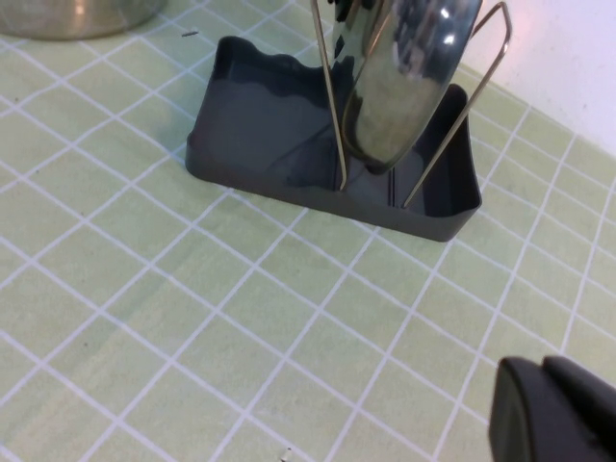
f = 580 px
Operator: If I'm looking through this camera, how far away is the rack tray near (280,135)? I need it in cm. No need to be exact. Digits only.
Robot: 44
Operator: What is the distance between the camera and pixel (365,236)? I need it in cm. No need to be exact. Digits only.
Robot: 40
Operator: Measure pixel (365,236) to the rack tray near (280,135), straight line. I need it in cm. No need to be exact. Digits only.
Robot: 10
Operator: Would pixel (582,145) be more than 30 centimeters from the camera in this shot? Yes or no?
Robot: yes
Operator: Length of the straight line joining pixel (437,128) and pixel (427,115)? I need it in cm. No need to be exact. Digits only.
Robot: 18
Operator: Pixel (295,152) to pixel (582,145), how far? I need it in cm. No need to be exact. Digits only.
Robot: 28
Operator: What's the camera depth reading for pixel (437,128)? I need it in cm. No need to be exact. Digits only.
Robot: 47
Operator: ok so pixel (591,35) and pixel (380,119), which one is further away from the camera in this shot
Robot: pixel (591,35)
